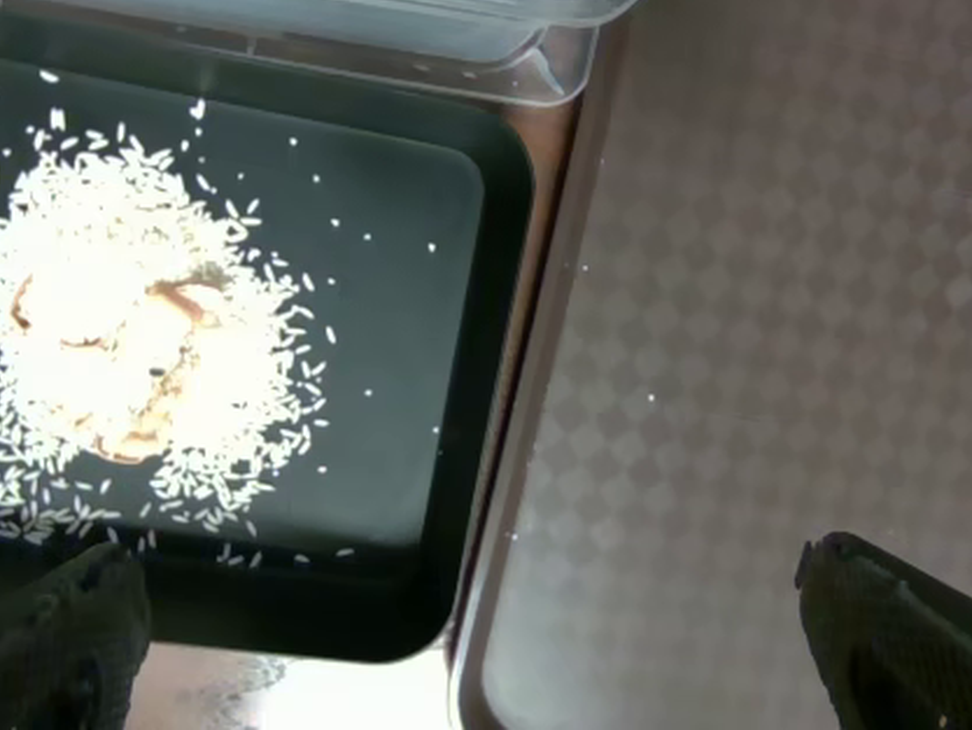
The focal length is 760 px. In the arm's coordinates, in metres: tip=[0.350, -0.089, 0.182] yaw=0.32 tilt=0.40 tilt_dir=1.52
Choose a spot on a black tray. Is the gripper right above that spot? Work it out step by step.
Black tray: at (418, 157)
Spot straight below the gripper: (386, 360)
Gap right in the picture ≈ 0.012 m
Gap up in the picture ≈ 0.074 m
Picture right, in the arm's axes = (cos(yaw), sin(yaw)) = (cos(0.32), sin(0.32)) = (0.949, 0.315)
Picture up, in the arm's axes = (-sin(yaw), cos(yaw)) = (-0.315, 0.949)
Move = gap right · picture right + gap up · picture up = 0.012 · (0.949, 0.315) + 0.074 · (-0.315, 0.949) = (-0.012, 0.074) m
Target = tip + move = (0.350, -0.089) + (-0.012, 0.074) = (0.338, -0.015) m
Distance to move = √((-0.012)² + 0.074²) = 0.075 m
Lined up (within 0.02 m)? 0.075 ≥ 0.02, so no
